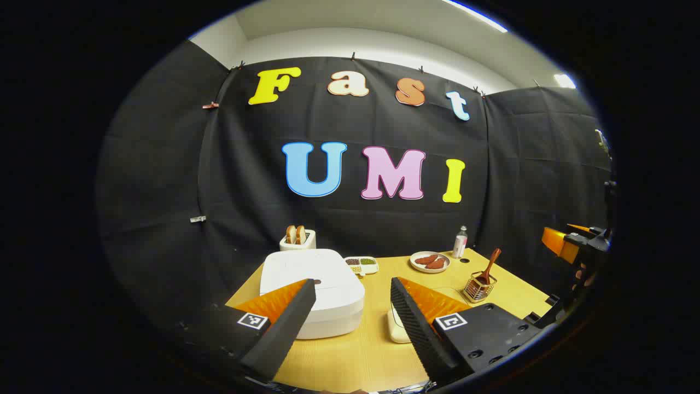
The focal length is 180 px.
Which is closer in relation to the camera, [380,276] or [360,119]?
[380,276]

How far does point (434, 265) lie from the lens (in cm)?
69.9

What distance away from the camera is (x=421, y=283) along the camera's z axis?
59.0 centimetres

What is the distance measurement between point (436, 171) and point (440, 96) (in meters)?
0.59

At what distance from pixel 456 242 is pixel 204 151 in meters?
1.49

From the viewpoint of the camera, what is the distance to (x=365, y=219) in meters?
0.92

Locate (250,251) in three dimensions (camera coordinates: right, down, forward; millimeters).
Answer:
(-588, 346, 874)

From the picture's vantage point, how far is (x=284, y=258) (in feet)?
1.57

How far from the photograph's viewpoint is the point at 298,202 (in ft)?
2.89

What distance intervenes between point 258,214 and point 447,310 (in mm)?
950

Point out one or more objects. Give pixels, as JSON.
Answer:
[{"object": "yellow wooden worktop", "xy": [361, 350]}]

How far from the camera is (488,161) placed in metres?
0.87

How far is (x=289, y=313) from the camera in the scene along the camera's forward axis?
0.08 m

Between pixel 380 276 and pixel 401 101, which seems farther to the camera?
pixel 401 101

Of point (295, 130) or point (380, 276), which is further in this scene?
point (295, 130)

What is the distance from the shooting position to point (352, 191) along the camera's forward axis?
89.1cm

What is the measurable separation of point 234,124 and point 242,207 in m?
0.54

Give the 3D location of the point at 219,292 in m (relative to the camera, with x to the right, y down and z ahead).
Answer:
(-0.761, 0.608, 0.661)
